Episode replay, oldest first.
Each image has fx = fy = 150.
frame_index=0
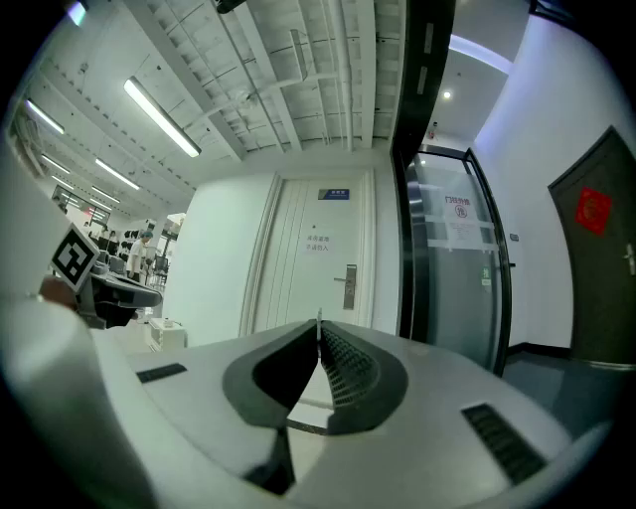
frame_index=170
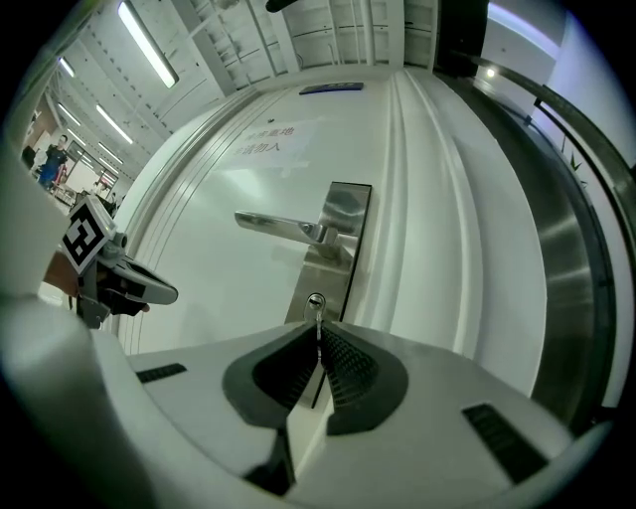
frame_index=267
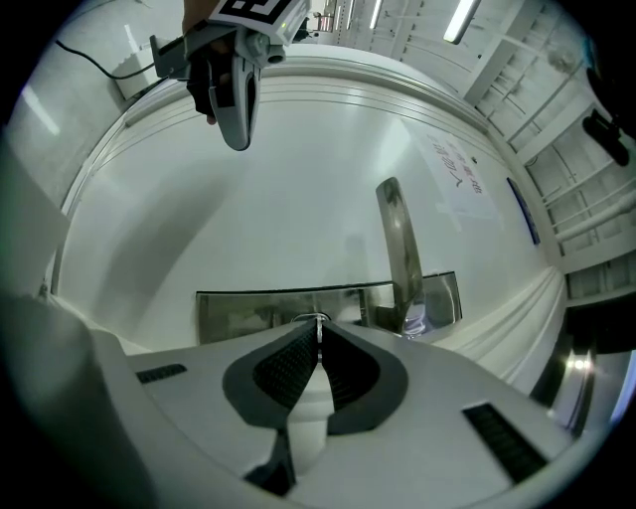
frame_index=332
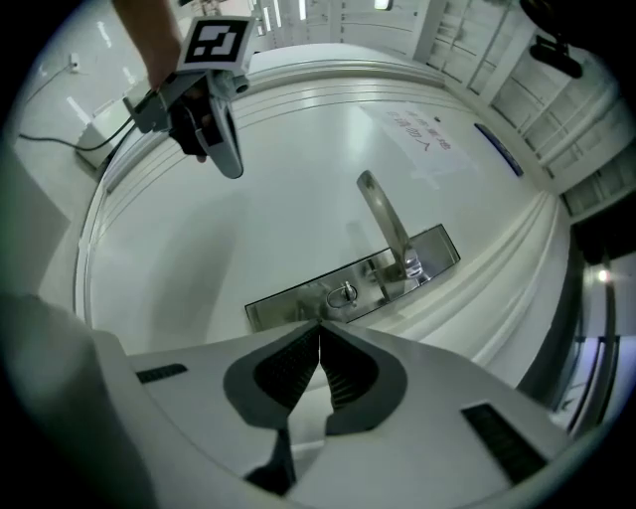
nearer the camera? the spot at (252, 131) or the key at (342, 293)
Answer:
The nearer one is the key at (342, 293).
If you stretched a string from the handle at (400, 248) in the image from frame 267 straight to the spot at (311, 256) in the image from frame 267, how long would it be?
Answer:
Best guess: 0.1 metres.
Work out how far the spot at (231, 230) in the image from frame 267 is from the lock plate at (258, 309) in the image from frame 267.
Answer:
Looks like 0.1 metres.
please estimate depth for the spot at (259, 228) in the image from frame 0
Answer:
Its depth is about 1.4 metres.
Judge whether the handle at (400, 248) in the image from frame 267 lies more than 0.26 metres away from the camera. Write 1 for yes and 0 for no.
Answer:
0
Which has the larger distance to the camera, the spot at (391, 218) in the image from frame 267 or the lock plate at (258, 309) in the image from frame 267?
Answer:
The more distant is the lock plate at (258, 309) in the image from frame 267.
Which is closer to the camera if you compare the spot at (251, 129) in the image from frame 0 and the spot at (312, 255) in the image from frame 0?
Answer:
The spot at (312, 255) in the image from frame 0, by the look of it.
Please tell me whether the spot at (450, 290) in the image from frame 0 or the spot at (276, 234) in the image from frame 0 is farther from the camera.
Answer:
The farther one is the spot at (276, 234) in the image from frame 0.
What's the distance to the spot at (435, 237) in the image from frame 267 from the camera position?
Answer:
The camera is 0.2 metres from the spot at (435, 237) in the image from frame 267.
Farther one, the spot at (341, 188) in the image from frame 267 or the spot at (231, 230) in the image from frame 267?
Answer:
Probably the spot at (341, 188) in the image from frame 267.
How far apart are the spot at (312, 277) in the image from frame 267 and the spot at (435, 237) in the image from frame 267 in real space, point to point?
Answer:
roughly 0.2 metres
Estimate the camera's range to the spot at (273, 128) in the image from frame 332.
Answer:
Approximately 0.3 metres.
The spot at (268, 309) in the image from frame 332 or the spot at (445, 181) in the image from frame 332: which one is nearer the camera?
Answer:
The spot at (268, 309) in the image from frame 332 is closer.
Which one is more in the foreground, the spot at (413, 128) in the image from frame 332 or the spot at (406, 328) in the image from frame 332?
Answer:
Closer: the spot at (406, 328) in the image from frame 332
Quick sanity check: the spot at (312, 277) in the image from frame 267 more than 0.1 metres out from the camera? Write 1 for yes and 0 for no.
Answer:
1
